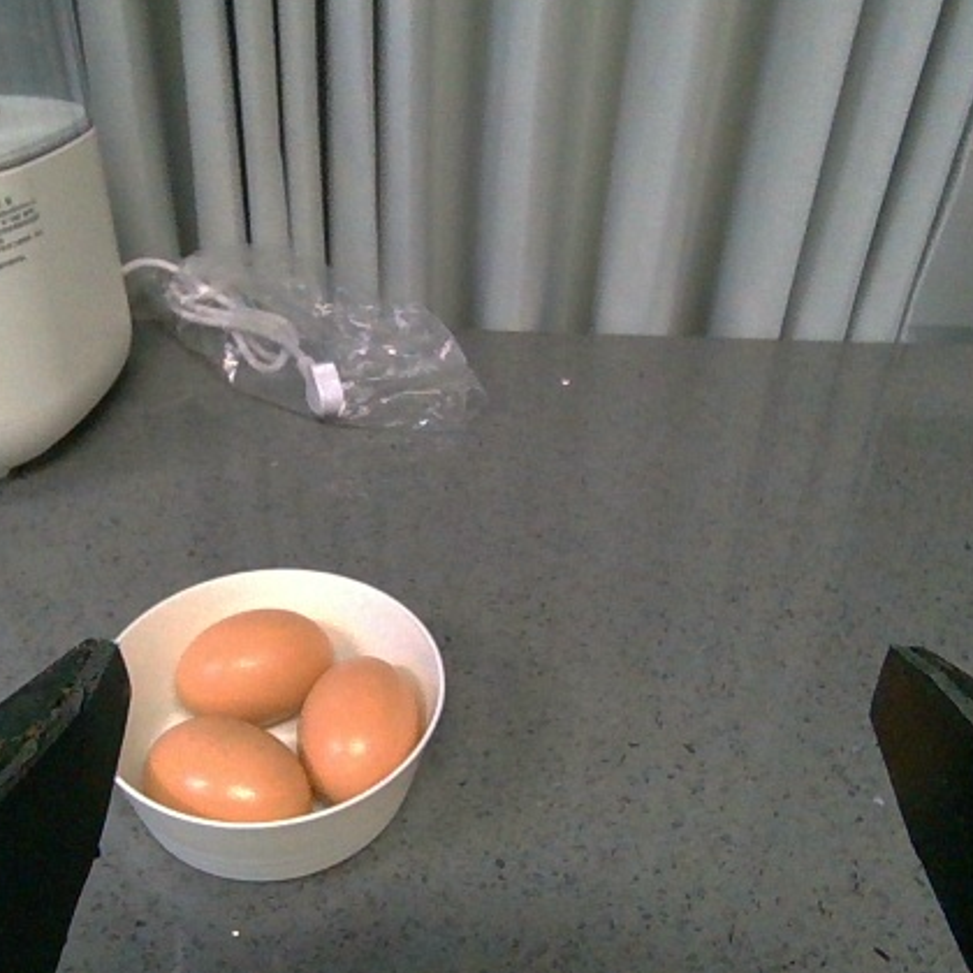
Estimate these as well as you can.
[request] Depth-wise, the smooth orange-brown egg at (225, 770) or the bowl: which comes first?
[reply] the smooth orange-brown egg
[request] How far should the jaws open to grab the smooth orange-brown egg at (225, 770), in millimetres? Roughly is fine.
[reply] ~33 mm
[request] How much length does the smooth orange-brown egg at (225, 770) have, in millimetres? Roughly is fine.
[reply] ~49 mm
